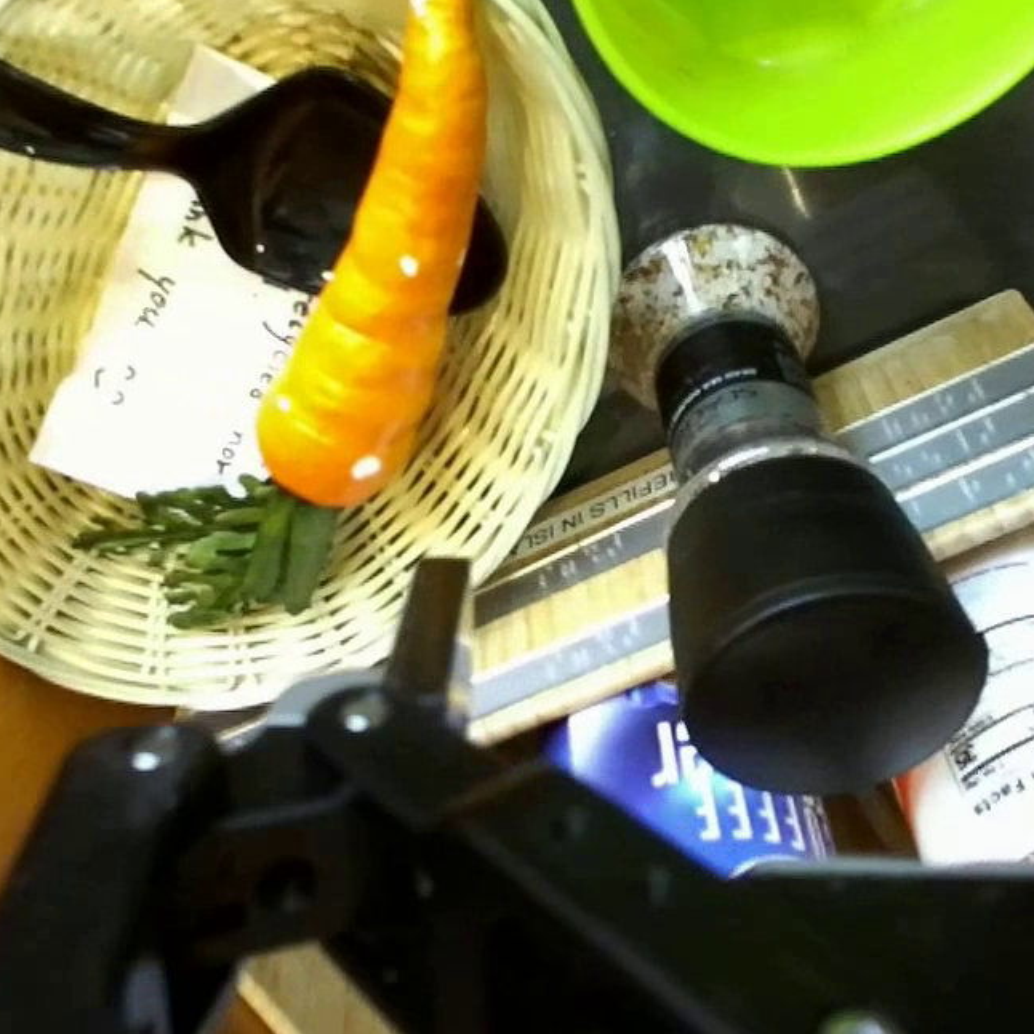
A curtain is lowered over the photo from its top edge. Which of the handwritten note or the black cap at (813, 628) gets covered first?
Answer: the handwritten note
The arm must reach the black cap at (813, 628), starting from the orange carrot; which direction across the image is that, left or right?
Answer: right
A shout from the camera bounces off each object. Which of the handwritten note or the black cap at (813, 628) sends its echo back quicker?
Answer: the black cap
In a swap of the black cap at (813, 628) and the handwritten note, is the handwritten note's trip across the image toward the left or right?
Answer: right
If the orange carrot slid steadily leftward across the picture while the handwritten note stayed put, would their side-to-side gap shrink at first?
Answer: yes
